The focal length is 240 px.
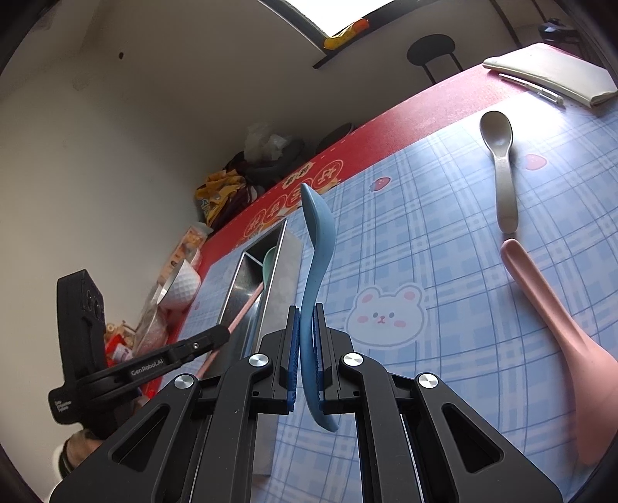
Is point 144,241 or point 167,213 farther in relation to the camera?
point 167,213

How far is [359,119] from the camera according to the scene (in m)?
1.036

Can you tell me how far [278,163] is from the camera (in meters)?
1.039

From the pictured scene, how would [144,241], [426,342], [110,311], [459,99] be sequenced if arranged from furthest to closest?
[144,241], [110,311], [459,99], [426,342]

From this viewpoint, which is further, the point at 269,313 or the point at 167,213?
the point at 167,213

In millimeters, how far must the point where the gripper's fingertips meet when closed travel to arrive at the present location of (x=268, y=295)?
94

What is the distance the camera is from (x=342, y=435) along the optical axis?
0.123 m

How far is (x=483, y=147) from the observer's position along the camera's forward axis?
0.171m

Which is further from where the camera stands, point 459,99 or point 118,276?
point 118,276

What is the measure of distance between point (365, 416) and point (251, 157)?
47.61 inches

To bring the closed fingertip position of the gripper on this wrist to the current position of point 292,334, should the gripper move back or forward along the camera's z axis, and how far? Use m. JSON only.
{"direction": "back", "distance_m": 0.032}

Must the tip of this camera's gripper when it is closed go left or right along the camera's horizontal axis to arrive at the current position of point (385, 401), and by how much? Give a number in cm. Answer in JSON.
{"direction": "right", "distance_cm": 2.2}

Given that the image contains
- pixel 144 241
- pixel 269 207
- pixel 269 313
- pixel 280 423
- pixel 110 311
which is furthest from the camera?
pixel 144 241

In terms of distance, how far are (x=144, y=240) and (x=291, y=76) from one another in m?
1.033

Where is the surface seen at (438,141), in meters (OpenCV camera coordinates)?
(0.162, -0.140, 0.231)

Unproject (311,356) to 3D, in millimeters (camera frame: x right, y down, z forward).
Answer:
(3, 43, 97)

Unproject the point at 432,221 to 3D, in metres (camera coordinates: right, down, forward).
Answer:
(0.107, -0.029, 0.179)

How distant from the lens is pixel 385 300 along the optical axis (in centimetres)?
17.1

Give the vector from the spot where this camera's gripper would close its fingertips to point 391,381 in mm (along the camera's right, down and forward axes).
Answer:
(27, 3, -64)

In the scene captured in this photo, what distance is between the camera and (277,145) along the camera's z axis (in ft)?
3.334

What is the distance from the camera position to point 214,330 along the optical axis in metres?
0.202

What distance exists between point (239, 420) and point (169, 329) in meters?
0.668

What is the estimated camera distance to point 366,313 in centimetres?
17.7

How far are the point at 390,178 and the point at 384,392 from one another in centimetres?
25.2

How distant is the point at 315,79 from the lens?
925 millimetres

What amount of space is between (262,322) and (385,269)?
0.368 feet

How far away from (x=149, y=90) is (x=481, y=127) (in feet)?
5.682
